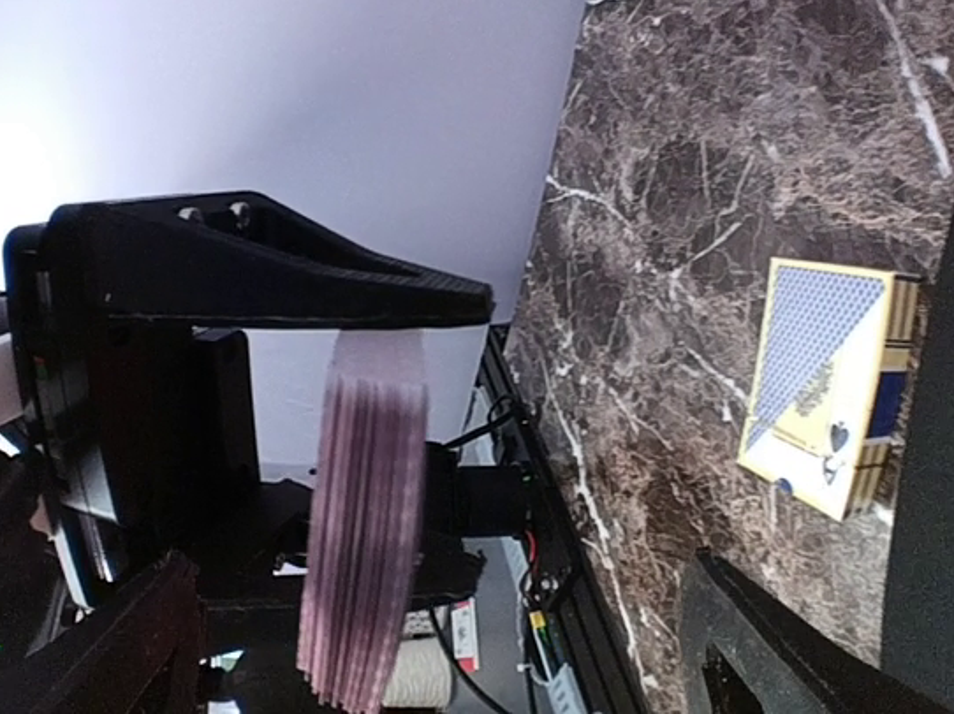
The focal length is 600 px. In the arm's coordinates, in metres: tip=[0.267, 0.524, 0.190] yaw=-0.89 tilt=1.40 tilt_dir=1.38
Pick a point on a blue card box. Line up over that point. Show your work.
Blue card box: at (824, 380)
Where the gripper would land: (440, 598)
Error right in the image ≈ -0.043 m (measured in the arm's xy plane; from this camera angle, the point appears right of the landing spot)
Error up in the image ≈ 0.054 m
Image right, in the arm's axes = (cos(yaw), sin(yaw)) = (cos(-0.89), sin(-0.89)) = (0.629, -0.777)
Image up, in the arm's axes = (-sin(yaw), cos(yaw)) = (0.777, 0.629)
Move = error right * image right + error up * image up = -0.043 * (0.629, -0.777) + 0.054 * (0.777, 0.629) = (0.015, 0.067) m
Target = tip + move = (0.267, 0.524) + (0.015, 0.067) = (0.282, 0.591) m
Length of the move = sqrt(0.015^2 + 0.067^2) = 0.069 m
Lined up before moving (within 0.02 m)? 0.069 >= 0.02, so no
